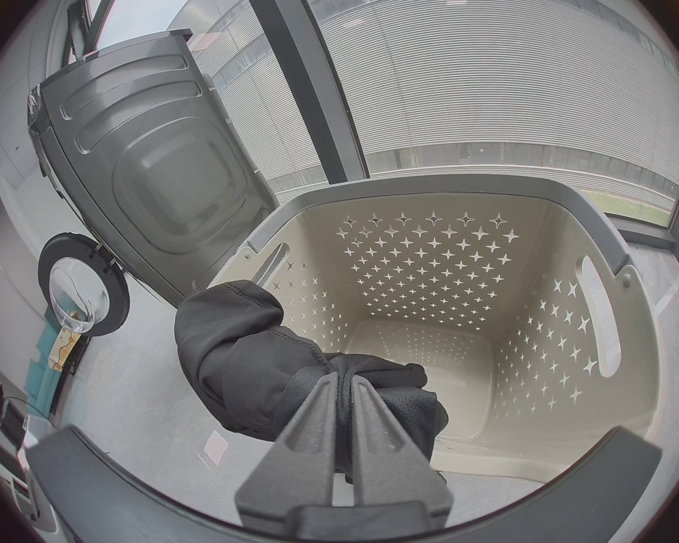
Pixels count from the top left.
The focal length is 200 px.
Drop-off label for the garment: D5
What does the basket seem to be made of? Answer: It seems to be made of plastic.
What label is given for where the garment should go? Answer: D5
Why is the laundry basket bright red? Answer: The basket isn't red; it's beige with a grey rim.
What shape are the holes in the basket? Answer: Four-pointed stars
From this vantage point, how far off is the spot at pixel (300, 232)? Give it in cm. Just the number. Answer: 30.8
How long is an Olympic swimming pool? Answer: An Olympic swimming pool is 50 metres long.
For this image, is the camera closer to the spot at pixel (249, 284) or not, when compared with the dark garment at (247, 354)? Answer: No
